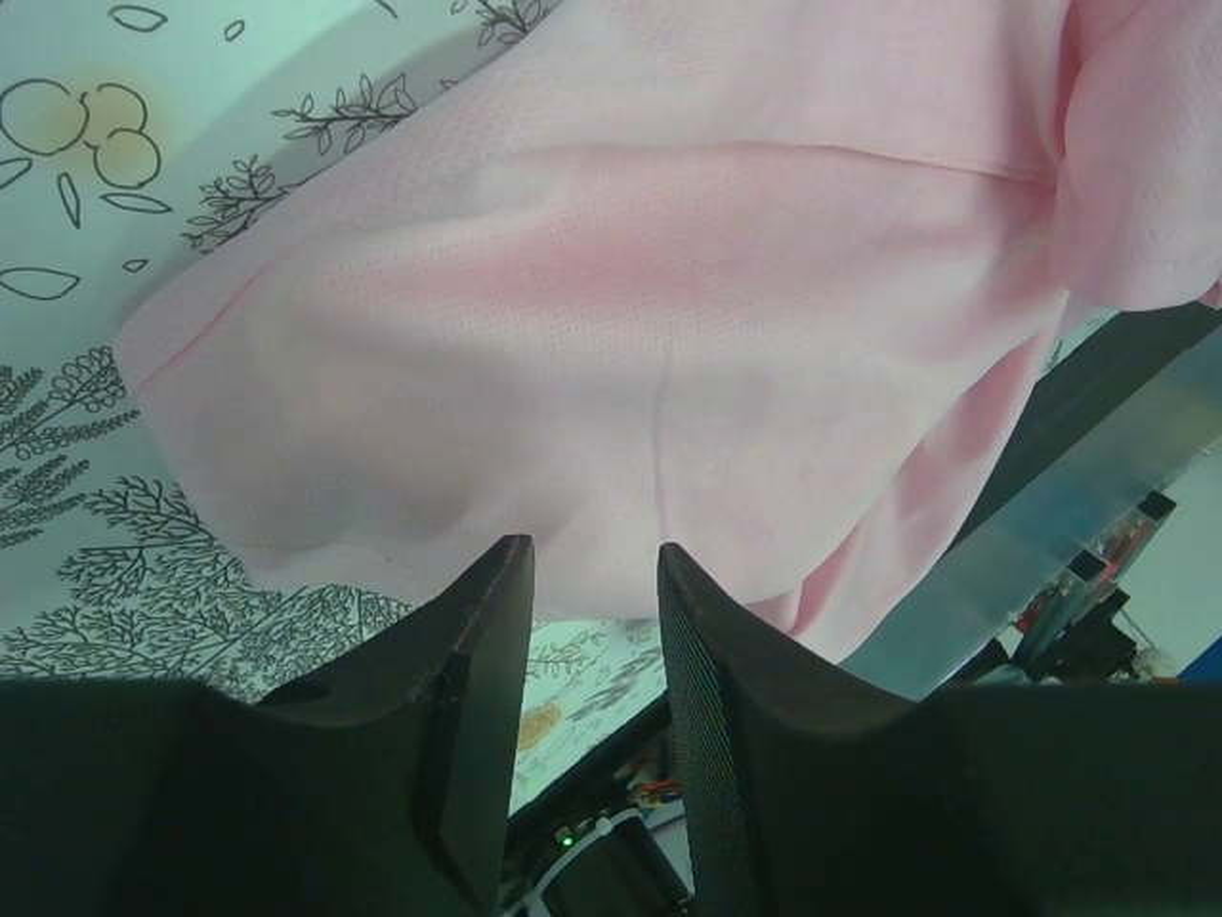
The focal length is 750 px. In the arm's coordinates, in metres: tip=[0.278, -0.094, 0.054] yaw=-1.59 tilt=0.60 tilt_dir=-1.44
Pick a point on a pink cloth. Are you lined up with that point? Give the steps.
Pink cloth: at (715, 276)
Spot straight below the gripper: (524, 478)
Error right in the picture: about 0.049 m
Error up in the picture: about 0.034 m
Picture right, in the arm's axes = (cos(yaw), sin(yaw)) = (cos(-1.59), sin(-1.59)) = (-0.019, -1.000)
Picture up, in the arm's axes = (-sin(yaw), cos(yaw)) = (1.000, -0.019)
Move = error right * picture right + error up * picture up = 0.049 * (-0.019, -1.000) + 0.034 * (1.000, -0.019) = (0.033, -0.050) m
Goal = tip + move = (0.278, -0.094) + (0.033, -0.050) = (0.311, -0.144) m
Length of the move = sqrt(0.033^2 + (-0.050)^2) = 0.060 m
Lined up (within 0.02 m)? 0.060 >= 0.02, so no
